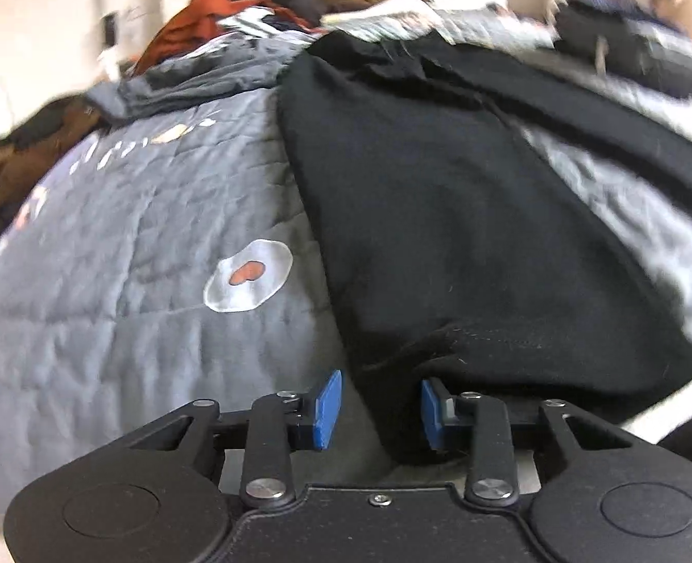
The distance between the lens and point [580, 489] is 0.05 meters.
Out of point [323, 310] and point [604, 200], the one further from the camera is point [604, 200].
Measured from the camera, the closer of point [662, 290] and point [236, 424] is point [236, 424].
